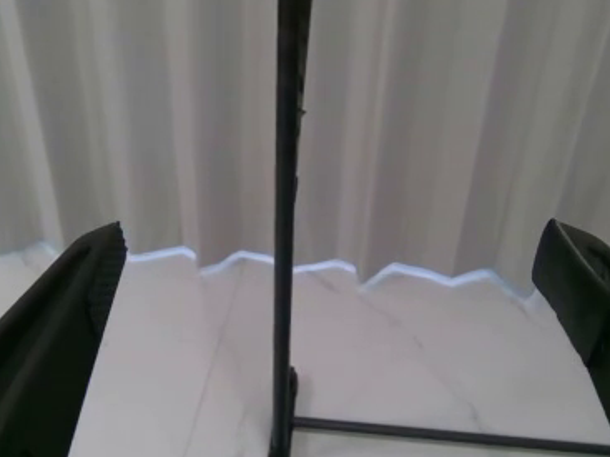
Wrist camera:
Of the spot at pixel (205, 437) and the spot at pixel (75, 107), which lies nearer to the camera? Answer in a sentence.
The spot at pixel (205, 437) is closer.
